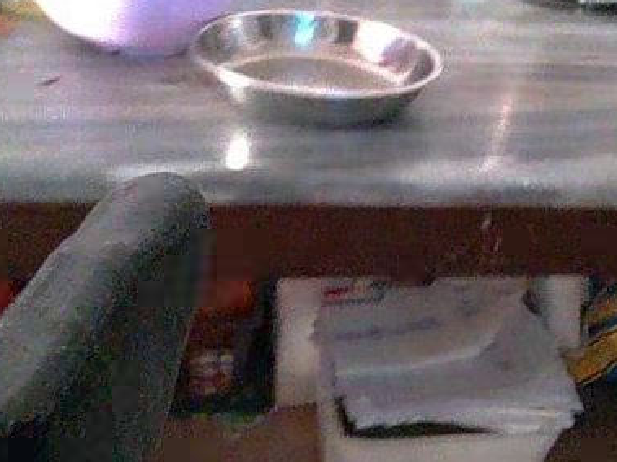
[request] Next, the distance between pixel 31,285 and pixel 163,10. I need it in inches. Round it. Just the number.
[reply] 14
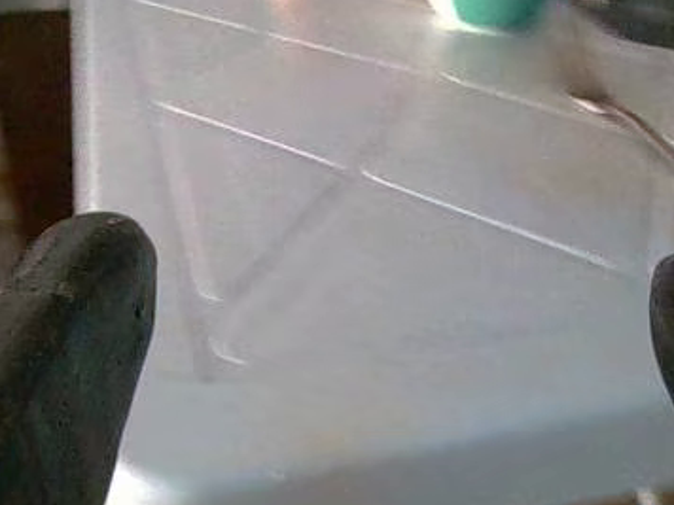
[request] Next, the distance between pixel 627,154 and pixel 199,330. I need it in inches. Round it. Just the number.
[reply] 7
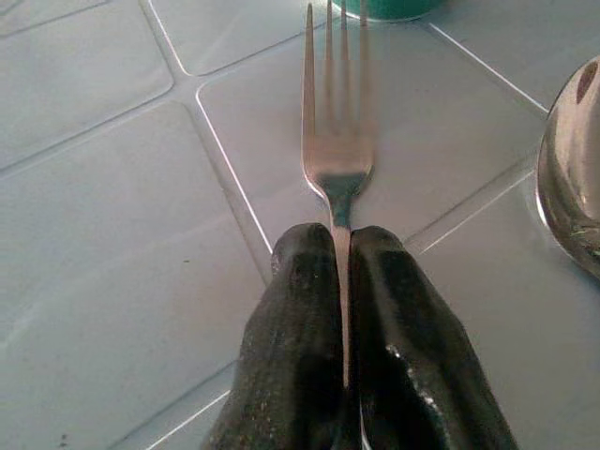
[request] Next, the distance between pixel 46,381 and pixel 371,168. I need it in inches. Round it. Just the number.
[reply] 4
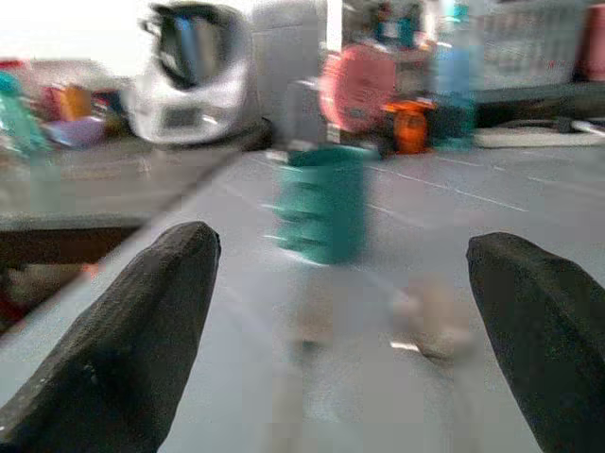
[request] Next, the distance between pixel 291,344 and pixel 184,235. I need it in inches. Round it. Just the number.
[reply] 7
